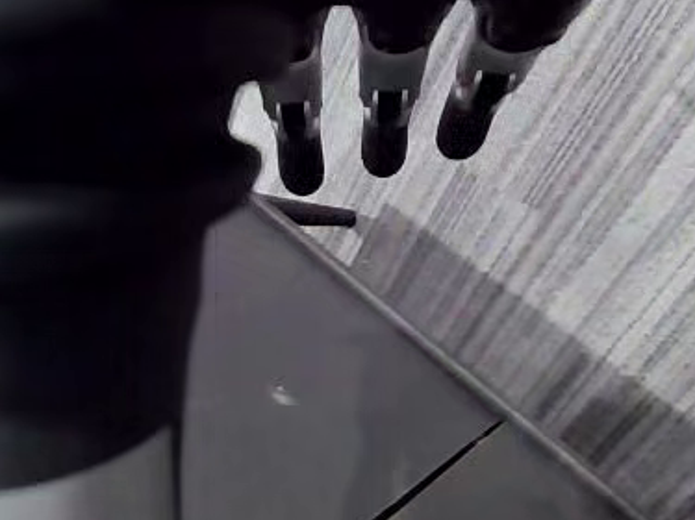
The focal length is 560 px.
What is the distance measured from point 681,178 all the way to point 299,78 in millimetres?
552

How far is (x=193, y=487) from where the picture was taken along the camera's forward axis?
0.726ft

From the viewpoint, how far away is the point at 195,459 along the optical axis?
234 mm

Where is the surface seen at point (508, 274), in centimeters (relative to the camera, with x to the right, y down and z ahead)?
(18.7, 1.8, 66.8)

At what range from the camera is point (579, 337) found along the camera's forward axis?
24.71 inches

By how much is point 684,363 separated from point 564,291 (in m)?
0.132

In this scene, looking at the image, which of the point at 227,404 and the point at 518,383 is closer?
the point at 227,404

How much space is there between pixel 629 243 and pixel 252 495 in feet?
1.654

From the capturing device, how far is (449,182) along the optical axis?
0.702m

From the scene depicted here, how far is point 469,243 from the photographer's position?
0.691 meters

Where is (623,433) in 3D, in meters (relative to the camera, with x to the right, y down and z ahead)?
(0.291, 0.185, 0.606)

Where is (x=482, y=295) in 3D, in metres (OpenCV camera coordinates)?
(0.162, 0.043, 0.688)

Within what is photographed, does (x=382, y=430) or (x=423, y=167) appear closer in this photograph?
(x=382, y=430)

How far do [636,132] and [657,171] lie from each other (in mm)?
44

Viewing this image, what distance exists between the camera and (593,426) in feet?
2.043

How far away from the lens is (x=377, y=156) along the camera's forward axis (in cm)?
19.7

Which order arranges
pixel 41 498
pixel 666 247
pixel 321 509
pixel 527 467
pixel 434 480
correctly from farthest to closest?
pixel 666 247
pixel 527 467
pixel 434 480
pixel 321 509
pixel 41 498

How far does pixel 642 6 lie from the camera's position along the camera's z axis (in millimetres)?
575

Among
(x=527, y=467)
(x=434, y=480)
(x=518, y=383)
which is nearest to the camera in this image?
(x=434, y=480)

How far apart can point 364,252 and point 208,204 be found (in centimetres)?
71.7

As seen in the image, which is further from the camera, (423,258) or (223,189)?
(423,258)

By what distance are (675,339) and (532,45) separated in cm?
55.4

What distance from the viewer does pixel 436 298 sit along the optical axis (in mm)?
720
